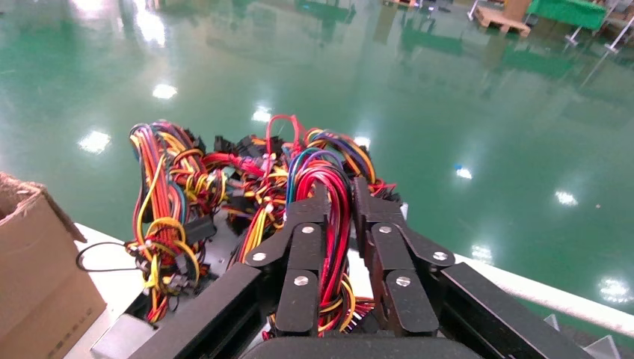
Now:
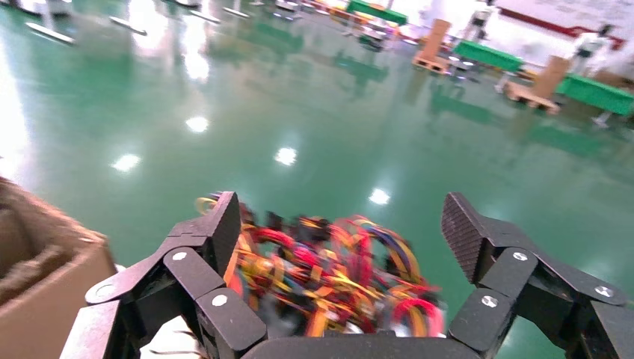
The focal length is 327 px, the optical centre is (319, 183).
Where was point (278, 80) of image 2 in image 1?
[240, 32]
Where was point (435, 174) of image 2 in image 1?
[412, 111]
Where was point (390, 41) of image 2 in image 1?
out of view
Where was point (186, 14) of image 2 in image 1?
out of view
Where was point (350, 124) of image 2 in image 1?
[321, 70]
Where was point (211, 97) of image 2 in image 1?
[173, 58]
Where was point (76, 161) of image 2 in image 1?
[35, 141]
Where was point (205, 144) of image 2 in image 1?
[175, 109]
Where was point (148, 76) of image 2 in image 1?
[96, 41]
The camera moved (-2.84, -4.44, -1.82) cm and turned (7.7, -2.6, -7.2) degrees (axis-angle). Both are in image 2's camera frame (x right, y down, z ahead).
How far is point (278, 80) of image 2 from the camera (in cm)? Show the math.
In image 1: (240, 32)
Lens distortion: small
Corrected for the turn = (240, 32) rotated by (-7.7, 2.6, 7.2) degrees = (275, 76)
Disparity in y = 76 − 80 = -4 px, too small to triangulate
Depth by eye ≈ 333.3 cm
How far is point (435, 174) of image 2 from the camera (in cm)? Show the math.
In image 1: (412, 111)
Lens distortion: small
Corrected for the turn = (412, 111) rotated by (-7.7, 2.6, 7.2) degrees = (432, 168)
Disparity in y = 168 − 174 = -6 px, too small to triangulate
Depth by eye ≈ 247.6 cm
